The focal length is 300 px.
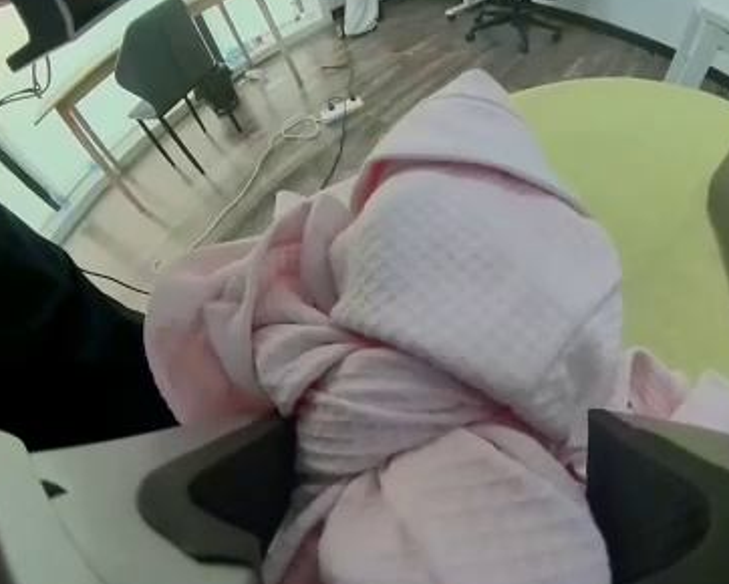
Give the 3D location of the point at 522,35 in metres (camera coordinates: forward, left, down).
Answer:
(1.376, -0.935, -1.645)

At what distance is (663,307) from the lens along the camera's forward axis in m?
0.137

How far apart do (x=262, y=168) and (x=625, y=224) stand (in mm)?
1600

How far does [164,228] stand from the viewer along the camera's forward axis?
1518mm

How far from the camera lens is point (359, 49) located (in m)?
1.776

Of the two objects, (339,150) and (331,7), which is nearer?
(339,150)

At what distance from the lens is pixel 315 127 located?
1.496 meters

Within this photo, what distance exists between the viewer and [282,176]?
141.5 centimetres

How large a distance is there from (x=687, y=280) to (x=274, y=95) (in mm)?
2200

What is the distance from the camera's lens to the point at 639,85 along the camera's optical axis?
200mm

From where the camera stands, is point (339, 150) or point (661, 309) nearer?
point (661, 309)

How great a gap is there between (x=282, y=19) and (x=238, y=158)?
163.1cm

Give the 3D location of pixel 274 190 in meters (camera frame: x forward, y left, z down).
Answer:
(1.392, 0.429, -0.465)

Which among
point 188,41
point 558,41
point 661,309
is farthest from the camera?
point 558,41

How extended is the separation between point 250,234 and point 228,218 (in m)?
0.189

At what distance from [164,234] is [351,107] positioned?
1.170 meters

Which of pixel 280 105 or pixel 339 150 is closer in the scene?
pixel 339 150

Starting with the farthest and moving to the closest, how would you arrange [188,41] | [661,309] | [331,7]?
[331,7] → [188,41] → [661,309]

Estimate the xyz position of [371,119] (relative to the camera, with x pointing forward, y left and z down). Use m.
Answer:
(1.409, -0.009, -0.864)

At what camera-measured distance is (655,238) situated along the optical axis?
152 mm

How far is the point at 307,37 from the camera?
2.078m

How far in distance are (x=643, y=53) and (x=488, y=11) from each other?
118.4cm

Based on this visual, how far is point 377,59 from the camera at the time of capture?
5.434 ft
